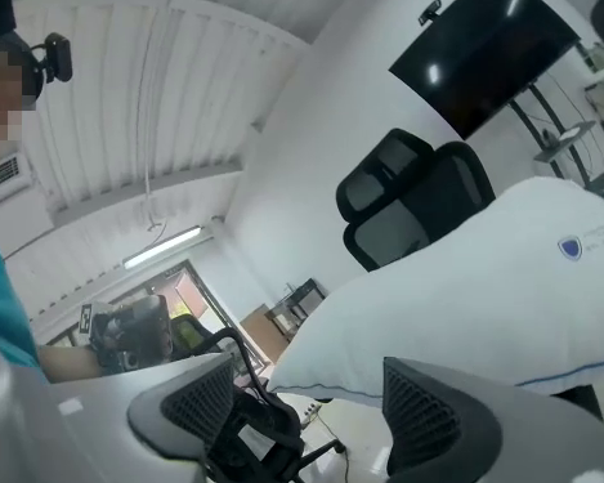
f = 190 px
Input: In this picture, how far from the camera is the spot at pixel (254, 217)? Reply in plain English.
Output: It's about 3.04 m away.
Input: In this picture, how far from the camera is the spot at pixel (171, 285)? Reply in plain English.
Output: It's about 3.12 m away.
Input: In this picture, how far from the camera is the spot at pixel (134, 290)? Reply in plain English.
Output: It's about 2.67 m away.
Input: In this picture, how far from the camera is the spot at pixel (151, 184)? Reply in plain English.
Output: It's about 1.88 m away.
